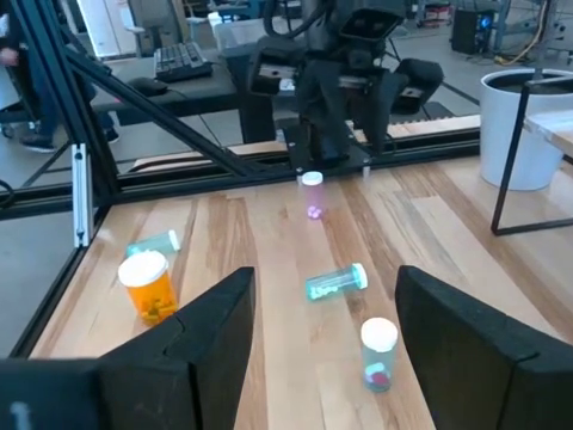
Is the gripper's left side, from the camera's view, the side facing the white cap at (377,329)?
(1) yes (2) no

(2)

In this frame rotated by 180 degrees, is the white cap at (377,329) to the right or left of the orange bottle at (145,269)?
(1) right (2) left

(2)

